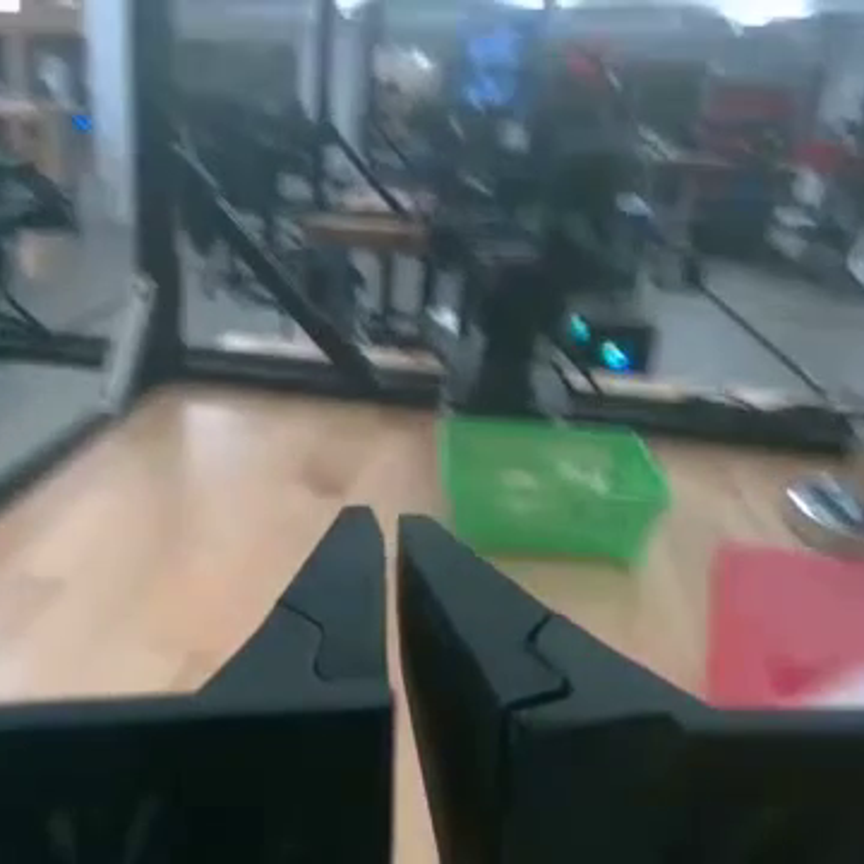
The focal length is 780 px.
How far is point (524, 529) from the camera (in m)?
0.525
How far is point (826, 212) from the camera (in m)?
4.301
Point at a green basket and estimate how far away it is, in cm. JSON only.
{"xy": [550, 466], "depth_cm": 60.6}
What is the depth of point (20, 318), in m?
0.898
